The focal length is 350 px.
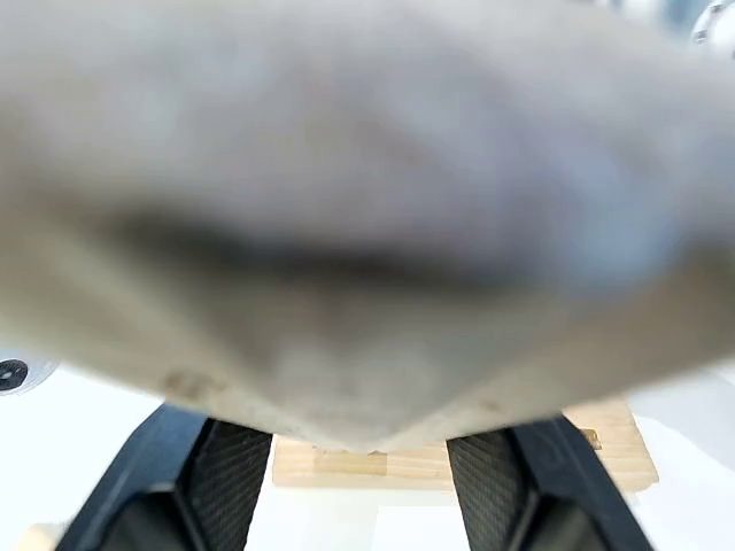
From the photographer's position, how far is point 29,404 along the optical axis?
23.6 centimetres

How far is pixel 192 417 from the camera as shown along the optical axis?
6.1cm

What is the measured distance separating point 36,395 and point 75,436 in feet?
0.16

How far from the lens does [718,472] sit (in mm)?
256

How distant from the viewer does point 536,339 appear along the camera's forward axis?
0.208 feet

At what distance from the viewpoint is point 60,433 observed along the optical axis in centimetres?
22.7

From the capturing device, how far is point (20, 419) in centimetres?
22.8

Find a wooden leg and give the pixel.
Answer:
[345, 206]

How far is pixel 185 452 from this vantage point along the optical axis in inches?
2.26

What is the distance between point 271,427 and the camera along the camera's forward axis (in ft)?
0.22

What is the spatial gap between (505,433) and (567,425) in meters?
0.01

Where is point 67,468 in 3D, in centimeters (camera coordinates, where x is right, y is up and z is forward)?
(-18.5, -10.4, 21.3)

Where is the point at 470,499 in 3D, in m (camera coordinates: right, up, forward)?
(0.022, -0.043, 0.076)
